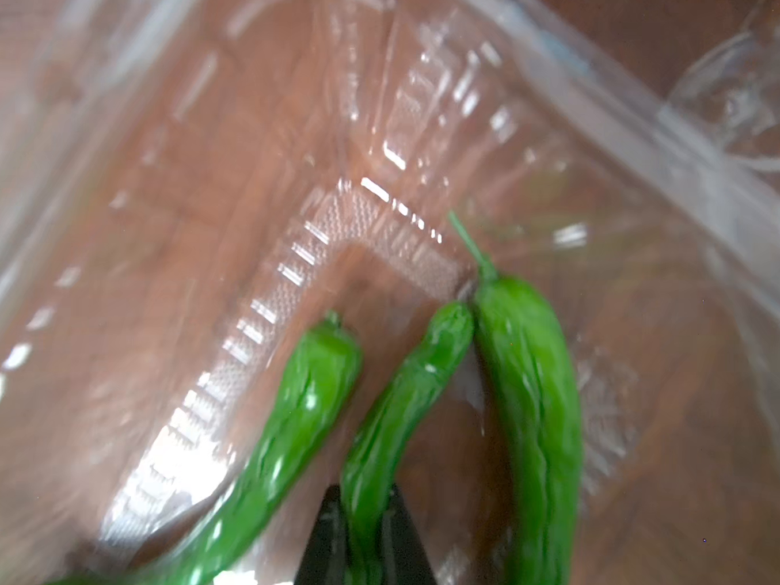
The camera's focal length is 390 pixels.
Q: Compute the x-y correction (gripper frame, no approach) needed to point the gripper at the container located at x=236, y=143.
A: left by 1.3 inches and up by 3.0 inches
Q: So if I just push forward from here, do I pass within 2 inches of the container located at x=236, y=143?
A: no
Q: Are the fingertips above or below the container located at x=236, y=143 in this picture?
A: below
